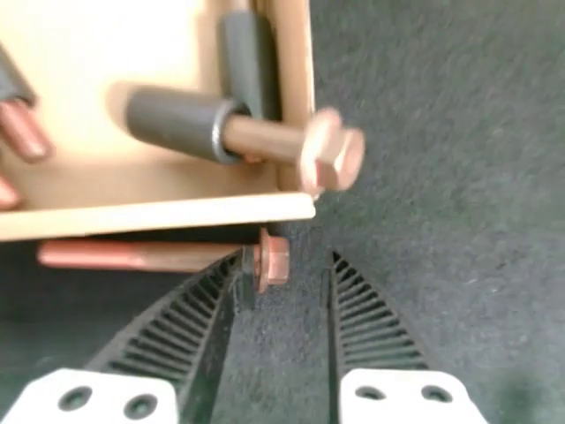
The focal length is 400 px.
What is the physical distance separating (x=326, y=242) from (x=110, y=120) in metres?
0.083

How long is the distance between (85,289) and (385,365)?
94mm

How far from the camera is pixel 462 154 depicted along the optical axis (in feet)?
0.501

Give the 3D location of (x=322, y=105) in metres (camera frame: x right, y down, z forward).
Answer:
(0.014, -0.038, 0.144)

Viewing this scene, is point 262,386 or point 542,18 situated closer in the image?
point 262,386

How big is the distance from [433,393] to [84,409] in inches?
2.50

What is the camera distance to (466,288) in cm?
14.9

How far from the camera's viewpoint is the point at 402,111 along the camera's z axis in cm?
15.0

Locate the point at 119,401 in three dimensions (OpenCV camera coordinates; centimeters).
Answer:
(-2.9, 3.3, 7.0)

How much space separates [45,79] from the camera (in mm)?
127

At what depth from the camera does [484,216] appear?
153 millimetres

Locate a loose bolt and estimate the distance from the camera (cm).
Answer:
[151,256], 12.3 cm

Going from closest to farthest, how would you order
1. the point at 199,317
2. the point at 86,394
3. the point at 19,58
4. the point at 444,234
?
1. the point at 86,394
2. the point at 199,317
3. the point at 19,58
4. the point at 444,234

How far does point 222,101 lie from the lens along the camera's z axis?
114mm

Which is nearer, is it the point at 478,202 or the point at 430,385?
the point at 430,385

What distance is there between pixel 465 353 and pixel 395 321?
0.070 m

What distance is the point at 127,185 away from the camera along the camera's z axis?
0.428 feet

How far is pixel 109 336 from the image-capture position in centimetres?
12.7
